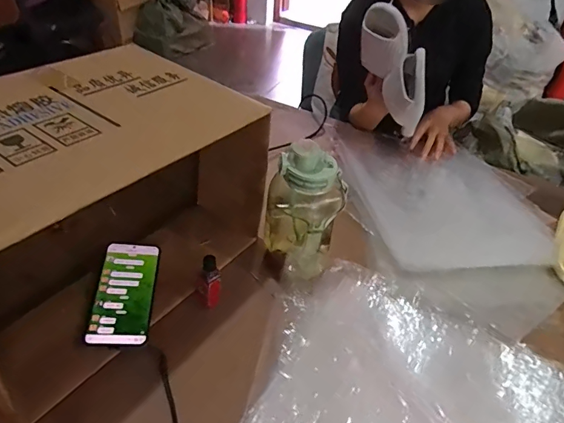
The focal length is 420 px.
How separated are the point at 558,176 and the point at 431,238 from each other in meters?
0.469

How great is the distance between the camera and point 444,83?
1.119 meters

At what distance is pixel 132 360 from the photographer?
53.6cm

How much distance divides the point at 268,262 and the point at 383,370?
0.241m

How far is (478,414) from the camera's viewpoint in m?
0.494

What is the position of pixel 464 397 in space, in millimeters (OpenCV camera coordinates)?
(223, 227, 508)

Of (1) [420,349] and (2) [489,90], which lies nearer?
(1) [420,349]

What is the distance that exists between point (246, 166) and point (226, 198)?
69 mm

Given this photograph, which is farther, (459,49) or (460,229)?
(459,49)

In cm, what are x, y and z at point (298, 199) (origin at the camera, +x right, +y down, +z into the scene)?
(2.5, -1.8, 61.4)

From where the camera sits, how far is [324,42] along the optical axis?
138.9 cm

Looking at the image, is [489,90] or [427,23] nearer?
[427,23]

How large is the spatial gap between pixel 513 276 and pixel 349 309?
36.0 cm

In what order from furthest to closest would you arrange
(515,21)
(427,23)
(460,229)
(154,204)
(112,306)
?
(515,21), (427,23), (460,229), (154,204), (112,306)

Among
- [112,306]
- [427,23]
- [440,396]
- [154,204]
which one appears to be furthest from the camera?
[427,23]

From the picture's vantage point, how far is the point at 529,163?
39.82 inches

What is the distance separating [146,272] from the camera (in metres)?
0.607

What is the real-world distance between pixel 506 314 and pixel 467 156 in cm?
43.7

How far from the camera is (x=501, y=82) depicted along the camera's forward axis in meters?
2.189

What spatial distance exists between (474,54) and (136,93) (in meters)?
0.902

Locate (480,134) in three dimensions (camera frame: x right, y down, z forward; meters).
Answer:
(0.527, -0.203, 1.101)

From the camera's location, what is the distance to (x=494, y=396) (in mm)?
504

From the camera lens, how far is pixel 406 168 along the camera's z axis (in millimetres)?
918
